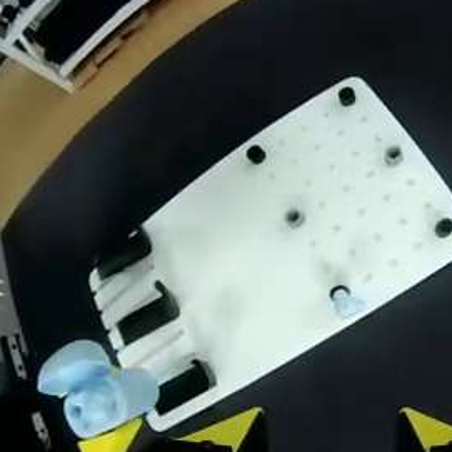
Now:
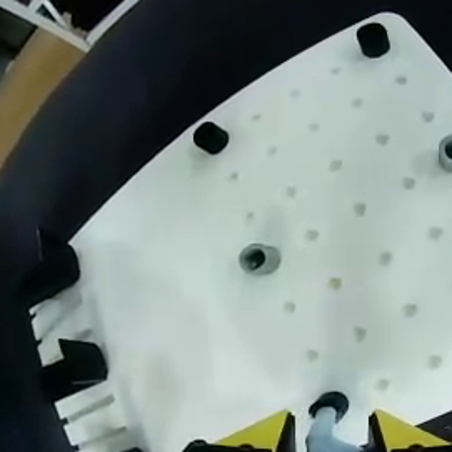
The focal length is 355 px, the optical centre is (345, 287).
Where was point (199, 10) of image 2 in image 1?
[224, 67]
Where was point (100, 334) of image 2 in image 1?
[173, 286]
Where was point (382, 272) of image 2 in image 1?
[361, 220]
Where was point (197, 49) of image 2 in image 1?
[229, 96]
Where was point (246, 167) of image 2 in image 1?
[279, 171]
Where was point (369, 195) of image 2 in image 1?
[350, 182]
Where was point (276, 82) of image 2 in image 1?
[291, 121]
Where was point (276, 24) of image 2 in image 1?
[283, 82]
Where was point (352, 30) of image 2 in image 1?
[335, 90]
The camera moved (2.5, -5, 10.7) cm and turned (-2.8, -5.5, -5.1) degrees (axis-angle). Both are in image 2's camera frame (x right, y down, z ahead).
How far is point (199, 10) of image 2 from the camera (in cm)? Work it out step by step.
Match in image 1: (224, 67)
Lens distortion: too large to triangulate
Depth by eye ≈ 15.6 cm
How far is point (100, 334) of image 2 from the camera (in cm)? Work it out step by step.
Match in image 1: (173, 286)
Lens distortion: too large to triangulate
Depth by eye ≈ 15.9 cm
